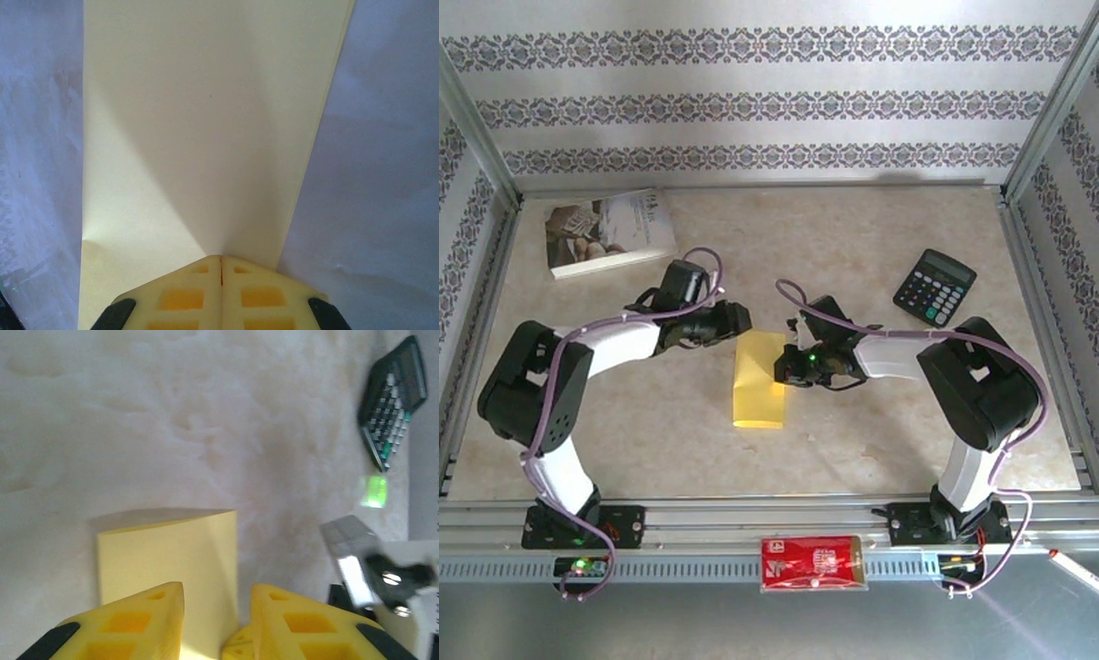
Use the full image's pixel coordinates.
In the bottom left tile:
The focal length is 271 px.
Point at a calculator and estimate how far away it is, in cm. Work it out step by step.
Pixel: (393, 399)
Edge pixels: (365, 446), (418, 346)
Size in the image = √((418 − 365)² + (446 − 346)²) = 113 px
Actual size ≈ 15.0 cm
Distance from the camera = focal length × actual size / size in the image = 271 × 15.0 / 113 = 36.0 cm
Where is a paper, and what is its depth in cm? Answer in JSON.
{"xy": [165, 550], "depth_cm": 15.0}
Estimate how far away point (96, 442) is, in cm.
12.3
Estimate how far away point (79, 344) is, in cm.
11.7
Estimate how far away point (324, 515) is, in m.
0.281
